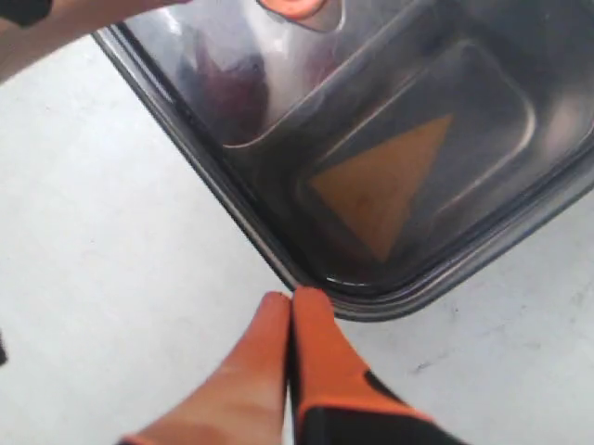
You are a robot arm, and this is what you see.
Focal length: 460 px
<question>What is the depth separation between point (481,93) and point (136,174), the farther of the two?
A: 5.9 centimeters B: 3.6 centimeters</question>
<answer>B: 3.6 centimeters</answer>
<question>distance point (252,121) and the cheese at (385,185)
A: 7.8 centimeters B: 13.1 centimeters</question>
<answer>A: 7.8 centimeters</answer>
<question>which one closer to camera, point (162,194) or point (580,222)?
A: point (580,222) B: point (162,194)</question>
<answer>A: point (580,222)</answer>
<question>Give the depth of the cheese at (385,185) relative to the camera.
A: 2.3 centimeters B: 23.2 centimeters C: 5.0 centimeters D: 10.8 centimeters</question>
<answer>B: 23.2 centimeters</answer>
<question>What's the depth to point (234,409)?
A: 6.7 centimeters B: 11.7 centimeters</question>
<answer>A: 6.7 centimeters</answer>
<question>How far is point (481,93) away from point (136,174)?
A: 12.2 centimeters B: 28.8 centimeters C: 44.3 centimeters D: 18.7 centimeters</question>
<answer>D: 18.7 centimeters</answer>
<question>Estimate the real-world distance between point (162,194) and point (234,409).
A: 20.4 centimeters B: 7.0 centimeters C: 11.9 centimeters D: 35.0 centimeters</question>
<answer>A: 20.4 centimeters</answer>
